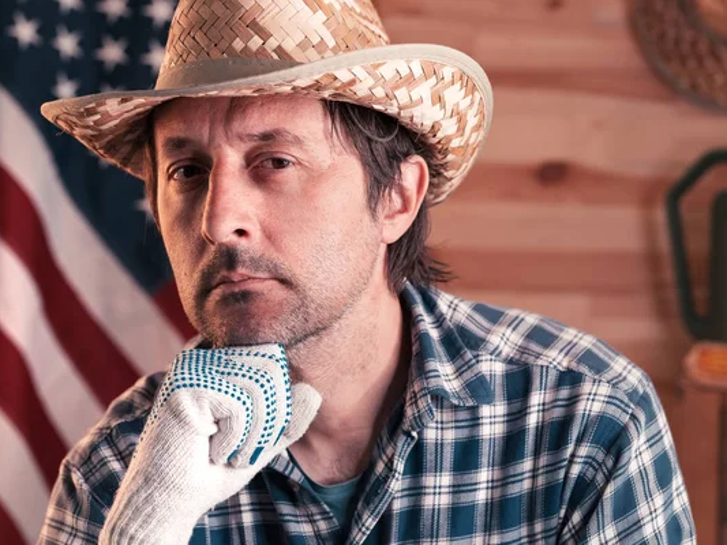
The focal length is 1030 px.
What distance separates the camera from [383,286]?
1.55 meters

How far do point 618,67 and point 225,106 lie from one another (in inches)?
59.3

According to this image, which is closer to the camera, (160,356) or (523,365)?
(523,365)

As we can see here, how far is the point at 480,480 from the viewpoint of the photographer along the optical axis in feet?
4.67

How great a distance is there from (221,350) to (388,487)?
1.01 feet

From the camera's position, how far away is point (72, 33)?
7.91ft

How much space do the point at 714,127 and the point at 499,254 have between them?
615 millimetres

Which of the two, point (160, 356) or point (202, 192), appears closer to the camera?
point (202, 192)

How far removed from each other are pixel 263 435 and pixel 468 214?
56.9 inches

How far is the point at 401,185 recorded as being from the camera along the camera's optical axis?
1.52m

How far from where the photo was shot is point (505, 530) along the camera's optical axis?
1394mm

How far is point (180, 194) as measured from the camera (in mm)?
1379

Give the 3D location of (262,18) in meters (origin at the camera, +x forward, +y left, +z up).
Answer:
(1.30, 0.13, 0.32)

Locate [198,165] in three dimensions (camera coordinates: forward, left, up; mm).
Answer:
(1375, 220, 143)

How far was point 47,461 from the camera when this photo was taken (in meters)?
2.47

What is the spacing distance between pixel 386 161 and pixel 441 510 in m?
0.49

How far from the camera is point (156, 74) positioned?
2.40 m

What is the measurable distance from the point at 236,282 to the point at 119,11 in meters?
1.35

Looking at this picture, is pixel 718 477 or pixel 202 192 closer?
pixel 202 192

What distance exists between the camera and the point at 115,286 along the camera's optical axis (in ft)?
8.03

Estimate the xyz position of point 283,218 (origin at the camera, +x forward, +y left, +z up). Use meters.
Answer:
(1.33, 0.10, 0.07)
